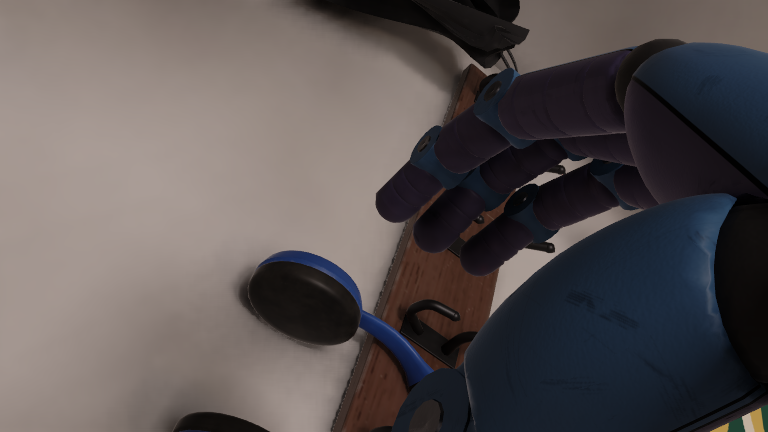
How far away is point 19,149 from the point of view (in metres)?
0.451

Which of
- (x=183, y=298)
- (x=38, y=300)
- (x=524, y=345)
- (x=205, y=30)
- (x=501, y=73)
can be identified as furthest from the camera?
(x=205, y=30)

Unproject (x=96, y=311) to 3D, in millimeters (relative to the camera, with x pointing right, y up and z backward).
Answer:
(-180, -60, -429)

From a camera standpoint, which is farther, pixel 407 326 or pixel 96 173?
pixel 407 326

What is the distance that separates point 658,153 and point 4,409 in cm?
38.4

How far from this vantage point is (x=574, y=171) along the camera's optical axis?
20.5 cm

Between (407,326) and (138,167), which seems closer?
(138,167)

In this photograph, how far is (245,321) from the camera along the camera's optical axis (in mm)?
487

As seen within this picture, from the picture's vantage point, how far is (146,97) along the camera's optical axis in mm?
531

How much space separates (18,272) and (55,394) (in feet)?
0.256

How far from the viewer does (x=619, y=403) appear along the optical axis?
8.6 cm

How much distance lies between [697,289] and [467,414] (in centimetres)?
4.2

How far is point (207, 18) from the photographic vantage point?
0.613 m

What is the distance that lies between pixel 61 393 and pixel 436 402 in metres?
0.349

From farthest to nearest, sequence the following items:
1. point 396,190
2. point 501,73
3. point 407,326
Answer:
point 407,326, point 396,190, point 501,73

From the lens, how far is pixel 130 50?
1.787ft

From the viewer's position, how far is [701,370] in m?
0.081

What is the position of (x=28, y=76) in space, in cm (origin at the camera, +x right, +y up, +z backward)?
(-25.0, 9.8, -48.0)

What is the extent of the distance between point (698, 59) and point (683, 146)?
1.9cm

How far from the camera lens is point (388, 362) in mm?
518

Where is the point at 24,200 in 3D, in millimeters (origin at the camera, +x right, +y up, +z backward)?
(-229, 10, -436)

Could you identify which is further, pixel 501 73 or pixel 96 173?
pixel 96 173

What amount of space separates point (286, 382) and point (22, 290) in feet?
0.591
